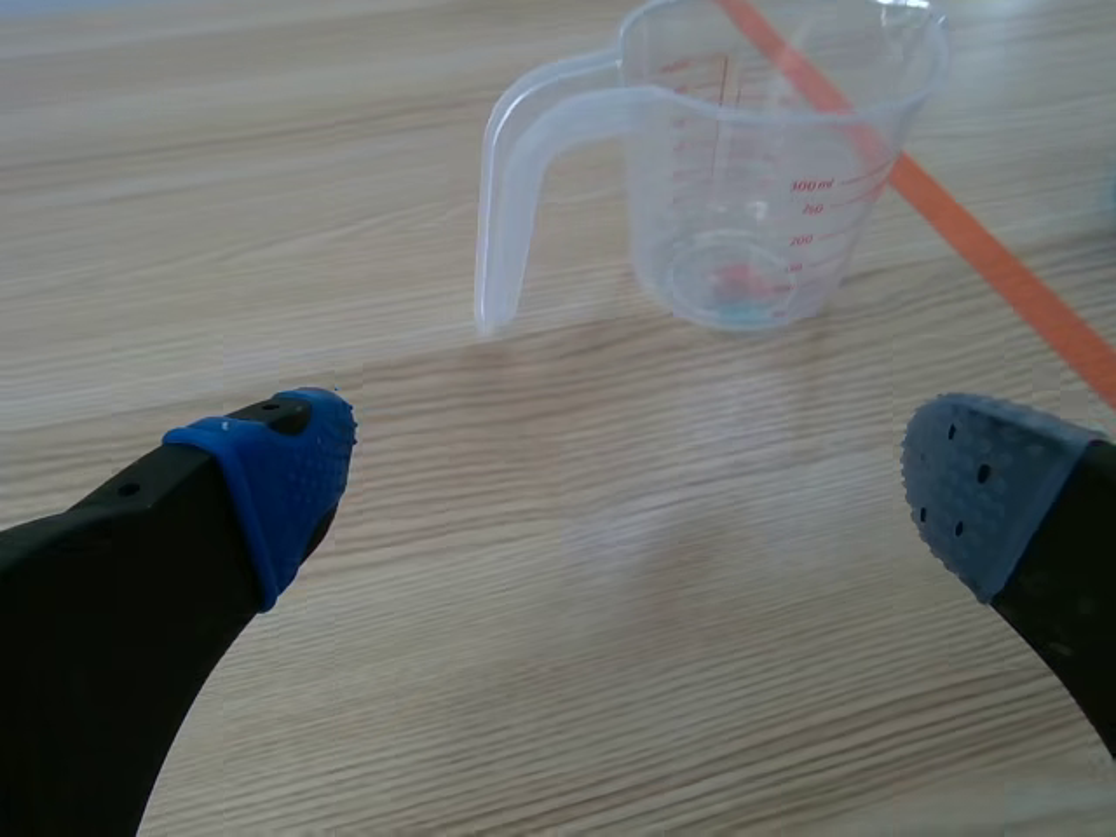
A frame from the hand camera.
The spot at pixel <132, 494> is 0.112 m above the tabletop.
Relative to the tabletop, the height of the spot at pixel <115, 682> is 0.107 m.
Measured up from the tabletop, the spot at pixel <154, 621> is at 0.106 m.
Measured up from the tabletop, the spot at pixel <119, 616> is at 0.111 m.
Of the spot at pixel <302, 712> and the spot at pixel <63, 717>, the spot at pixel <302, 712> is lower.
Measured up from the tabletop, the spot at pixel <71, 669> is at 0.113 m.
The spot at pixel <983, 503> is 0.094 m above the tabletop.
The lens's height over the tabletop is 0.172 m.
